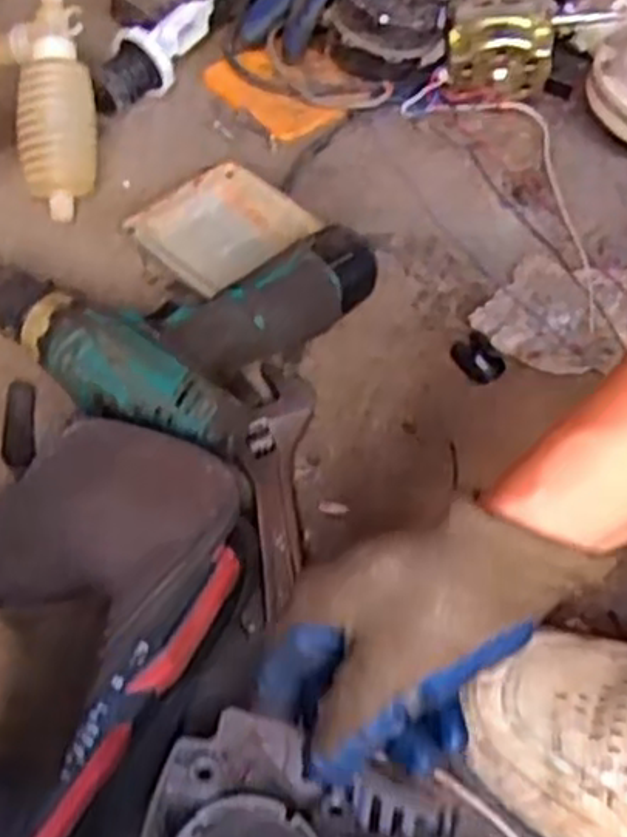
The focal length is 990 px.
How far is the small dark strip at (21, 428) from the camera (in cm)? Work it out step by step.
Edges: (19, 380), (18, 476)
True size ≈ 5.5 cm
Size in pixels = √((19 - 18)² + (476 - 380)²) = 96 px
Distance from the camera = focal length × true size / size in pixels = 990 × 5.5 / 96 = 56.7 cm
